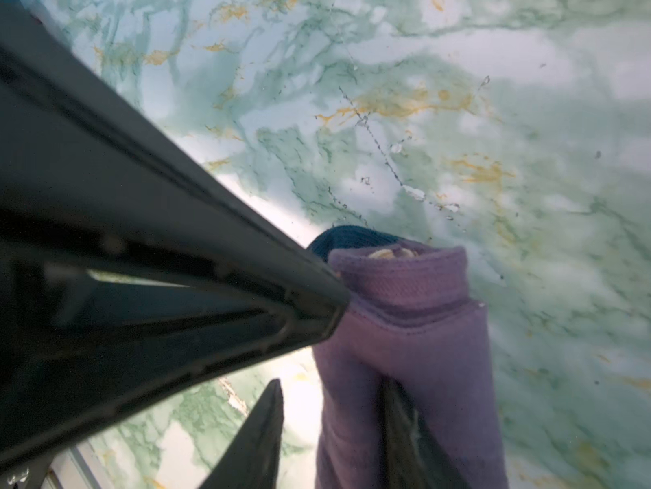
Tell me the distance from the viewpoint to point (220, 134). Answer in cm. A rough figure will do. That's 17 centimeters.
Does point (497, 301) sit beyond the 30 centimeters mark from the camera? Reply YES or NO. NO
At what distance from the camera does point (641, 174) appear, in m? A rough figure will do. 0.09 meters from the camera.
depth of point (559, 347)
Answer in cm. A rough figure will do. The depth is 10 centimeters.
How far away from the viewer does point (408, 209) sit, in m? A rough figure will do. About 0.12 meters from the camera.
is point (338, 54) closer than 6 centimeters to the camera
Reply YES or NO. NO
